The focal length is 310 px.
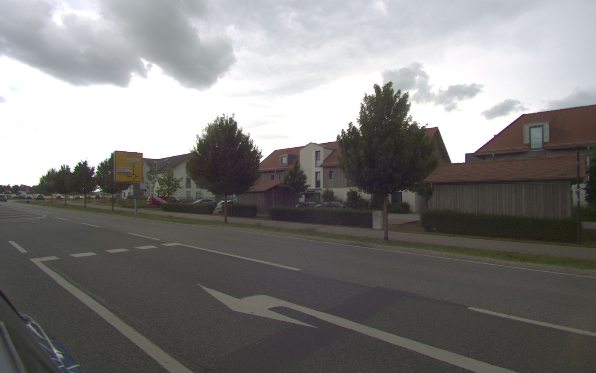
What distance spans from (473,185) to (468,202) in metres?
0.95

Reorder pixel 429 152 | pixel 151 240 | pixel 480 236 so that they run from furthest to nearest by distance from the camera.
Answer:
pixel 480 236 → pixel 429 152 → pixel 151 240

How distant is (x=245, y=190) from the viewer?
21231mm

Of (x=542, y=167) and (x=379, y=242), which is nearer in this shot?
(x=379, y=242)

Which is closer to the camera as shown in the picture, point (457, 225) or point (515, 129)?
point (457, 225)

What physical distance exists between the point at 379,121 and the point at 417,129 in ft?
5.09

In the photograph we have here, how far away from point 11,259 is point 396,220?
24.3 m

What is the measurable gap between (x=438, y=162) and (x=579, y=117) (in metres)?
24.9

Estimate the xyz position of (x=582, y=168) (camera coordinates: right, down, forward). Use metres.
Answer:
(13.91, -0.81, 14.89)

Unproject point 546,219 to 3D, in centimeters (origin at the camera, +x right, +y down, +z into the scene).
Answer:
(1180, 154, 1446)

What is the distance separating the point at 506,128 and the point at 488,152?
14.6 ft

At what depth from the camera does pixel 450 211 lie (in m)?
17.3

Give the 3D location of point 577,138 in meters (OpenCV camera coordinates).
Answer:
(23.40, -3.74, 25.51)

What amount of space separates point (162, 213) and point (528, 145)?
39.4m

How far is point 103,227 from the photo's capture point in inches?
579

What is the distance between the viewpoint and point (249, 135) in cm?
2211

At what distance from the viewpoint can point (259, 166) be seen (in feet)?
72.7

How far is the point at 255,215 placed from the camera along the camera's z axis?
93.6ft

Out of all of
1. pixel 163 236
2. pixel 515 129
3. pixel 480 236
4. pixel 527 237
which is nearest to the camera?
pixel 163 236

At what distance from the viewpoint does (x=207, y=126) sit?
70.0 feet

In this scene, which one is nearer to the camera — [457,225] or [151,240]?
[151,240]

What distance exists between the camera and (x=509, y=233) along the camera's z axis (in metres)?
15.4

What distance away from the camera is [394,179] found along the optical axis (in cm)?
1265
